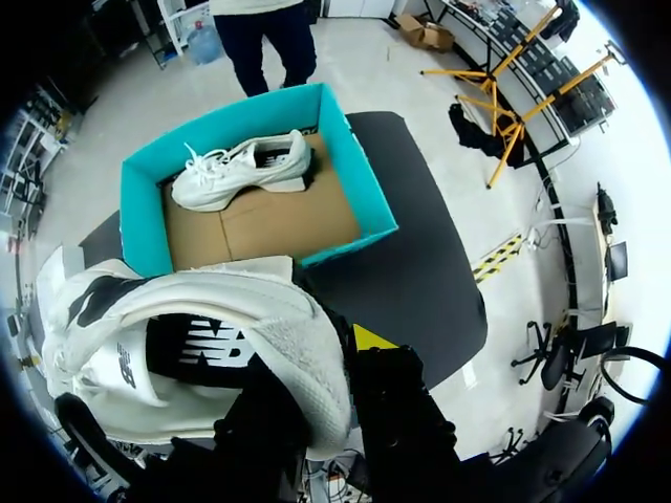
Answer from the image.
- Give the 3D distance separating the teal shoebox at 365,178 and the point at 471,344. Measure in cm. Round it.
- 48 cm
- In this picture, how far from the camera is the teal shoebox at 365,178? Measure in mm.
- 320 mm
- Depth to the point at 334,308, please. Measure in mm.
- 418 mm
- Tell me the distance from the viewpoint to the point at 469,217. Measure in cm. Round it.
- 140 cm
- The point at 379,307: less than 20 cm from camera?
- no
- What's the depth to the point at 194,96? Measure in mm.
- 1210 mm
